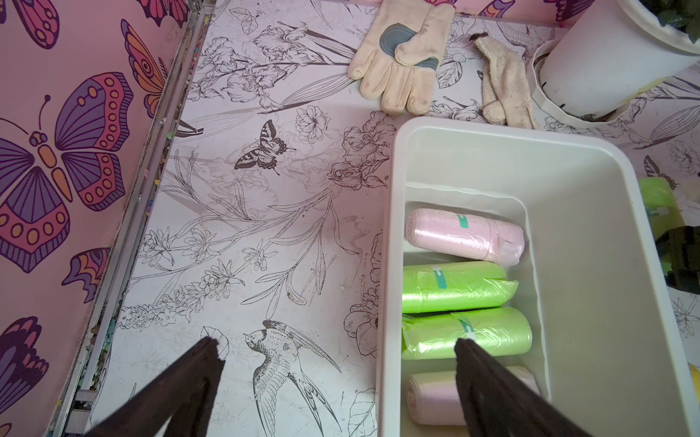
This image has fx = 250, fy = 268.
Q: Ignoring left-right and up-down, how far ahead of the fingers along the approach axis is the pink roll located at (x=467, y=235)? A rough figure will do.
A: About 7in
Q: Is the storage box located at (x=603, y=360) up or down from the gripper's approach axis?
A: Down
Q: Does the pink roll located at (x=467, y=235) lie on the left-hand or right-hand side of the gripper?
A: Right
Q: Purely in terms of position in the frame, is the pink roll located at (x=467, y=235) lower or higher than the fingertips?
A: Higher
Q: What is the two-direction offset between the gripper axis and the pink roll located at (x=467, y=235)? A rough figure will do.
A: Right: 6in, down: 3in
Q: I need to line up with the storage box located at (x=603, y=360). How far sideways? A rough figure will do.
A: Right: 9in
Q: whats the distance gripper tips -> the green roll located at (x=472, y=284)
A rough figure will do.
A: About 10in
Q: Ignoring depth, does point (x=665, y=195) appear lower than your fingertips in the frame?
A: No
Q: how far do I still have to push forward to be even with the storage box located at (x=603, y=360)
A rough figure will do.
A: About 3in
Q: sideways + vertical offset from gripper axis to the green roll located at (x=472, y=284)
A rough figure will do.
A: Right: 6in, down: 4in
